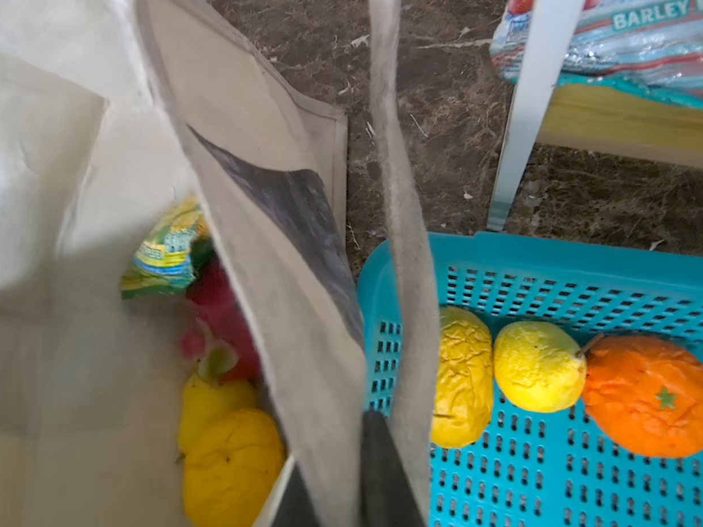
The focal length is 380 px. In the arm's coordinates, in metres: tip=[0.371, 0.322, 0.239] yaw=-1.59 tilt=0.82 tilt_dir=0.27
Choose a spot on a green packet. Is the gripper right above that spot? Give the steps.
Green packet: pixel (173, 255)
Going straight down, the gripper lands at: (428, 373)
Gap right in the picture ≈ -0.147 m
Gap up in the picture ≈ 0.071 m
Picture right, in the arm's axes = (cos(yaw), sin(yaw)) = (cos(-1.59), sin(-1.59)) = (-0.019, -1.000)
Picture up, in the arm's axes = (-sin(yaw), cos(yaw)) = (1.000, -0.019)
Move = gap right × picture right + gap up × picture up = -0.147 × (-0.019, -1.000) + 0.071 × (1.000, -0.019) = (0.074, 0.146) m
New position = tip + move = (0.371, 0.322) + (0.074, 0.146) = (0.445, 0.468) m
Length of the move = √(0.074² + 0.146²) = 0.164 m
Lined up (within 0.02 m)? 0.164 ≥ 0.02, so no
